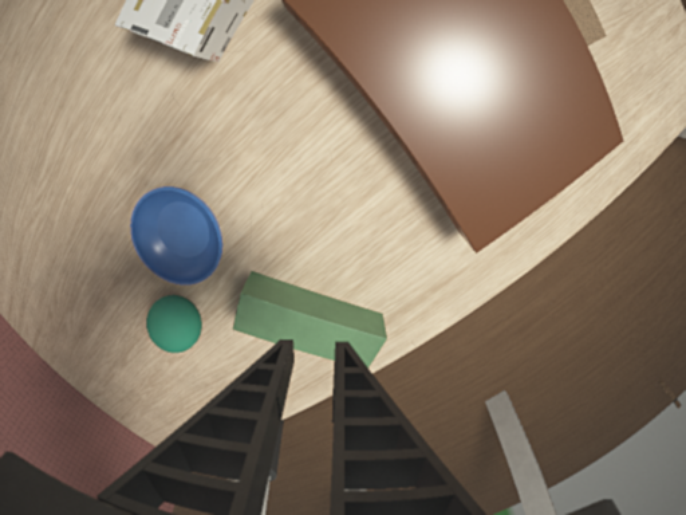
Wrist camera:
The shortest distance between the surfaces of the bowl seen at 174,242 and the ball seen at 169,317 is 1.6 cm.
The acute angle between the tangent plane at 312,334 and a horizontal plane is 0 deg.
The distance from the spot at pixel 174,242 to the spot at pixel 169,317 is 6.7 cm.
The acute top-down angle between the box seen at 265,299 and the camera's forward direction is 68 deg.
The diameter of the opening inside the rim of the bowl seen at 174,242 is 8.4 cm.
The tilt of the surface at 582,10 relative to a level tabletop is 0 deg.
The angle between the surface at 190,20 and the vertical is 90 deg.
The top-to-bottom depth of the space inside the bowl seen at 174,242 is 1.9 cm.
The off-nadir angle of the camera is 27 deg.
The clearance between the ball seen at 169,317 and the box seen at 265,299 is 3.7 cm.
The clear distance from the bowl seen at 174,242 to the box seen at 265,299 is 2.8 cm.
